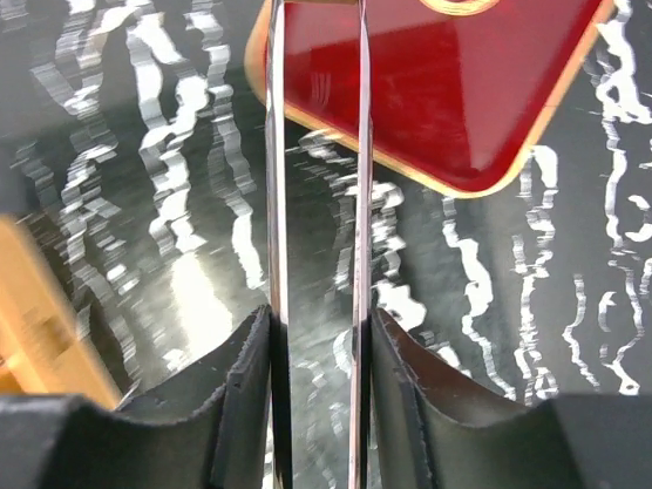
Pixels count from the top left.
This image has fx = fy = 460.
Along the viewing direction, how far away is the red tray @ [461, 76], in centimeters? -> 27.6 cm
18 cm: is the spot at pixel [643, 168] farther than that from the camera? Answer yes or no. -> Yes
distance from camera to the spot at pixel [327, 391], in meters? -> 0.320 m
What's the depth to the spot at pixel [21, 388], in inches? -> 11.7 in
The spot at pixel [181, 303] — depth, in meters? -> 0.314 m
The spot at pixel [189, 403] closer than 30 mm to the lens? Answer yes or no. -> No
